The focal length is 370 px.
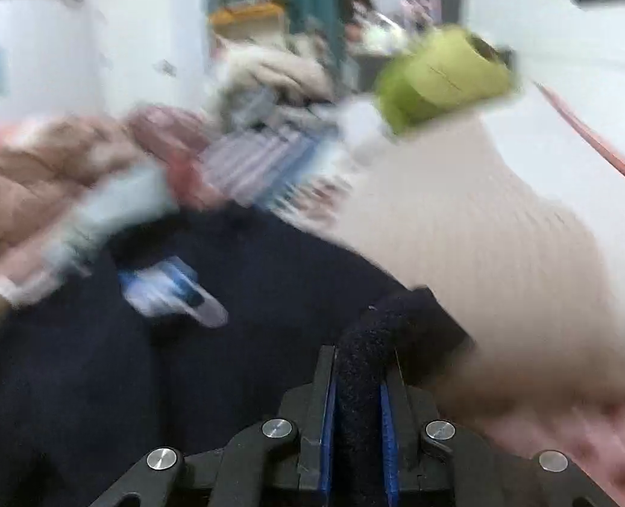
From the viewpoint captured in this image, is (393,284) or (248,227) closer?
(393,284)

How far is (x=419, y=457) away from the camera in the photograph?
6.7 cm

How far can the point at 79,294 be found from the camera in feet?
1.43

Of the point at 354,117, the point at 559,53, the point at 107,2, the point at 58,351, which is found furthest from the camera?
the point at 107,2

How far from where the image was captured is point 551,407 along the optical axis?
8.30 inches

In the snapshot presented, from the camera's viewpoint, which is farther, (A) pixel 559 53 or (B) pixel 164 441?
(A) pixel 559 53

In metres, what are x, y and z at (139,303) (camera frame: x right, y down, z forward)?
(-0.199, 0.055, 0.389)

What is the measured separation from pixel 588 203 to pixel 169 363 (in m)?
0.46

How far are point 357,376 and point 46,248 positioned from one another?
2.817 feet

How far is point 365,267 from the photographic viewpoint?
0.27m

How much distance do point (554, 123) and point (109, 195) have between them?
0.82 metres

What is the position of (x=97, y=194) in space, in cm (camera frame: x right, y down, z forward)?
(-45.2, -12.3, 67.7)

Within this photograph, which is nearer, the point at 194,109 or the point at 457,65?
the point at 457,65

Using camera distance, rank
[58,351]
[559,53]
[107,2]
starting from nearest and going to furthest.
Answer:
[58,351] < [559,53] < [107,2]

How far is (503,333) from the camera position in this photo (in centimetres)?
21.3

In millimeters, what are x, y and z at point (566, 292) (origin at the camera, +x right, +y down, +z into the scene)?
(168, 26, 205)

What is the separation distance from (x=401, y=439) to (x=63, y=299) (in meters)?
0.52

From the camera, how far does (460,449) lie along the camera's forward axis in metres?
0.06

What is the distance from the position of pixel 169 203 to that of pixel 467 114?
1.929ft

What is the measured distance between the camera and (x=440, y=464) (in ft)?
0.21

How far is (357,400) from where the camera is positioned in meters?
0.10

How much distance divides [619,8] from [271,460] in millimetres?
642

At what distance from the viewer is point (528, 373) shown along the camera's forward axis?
8.10 inches
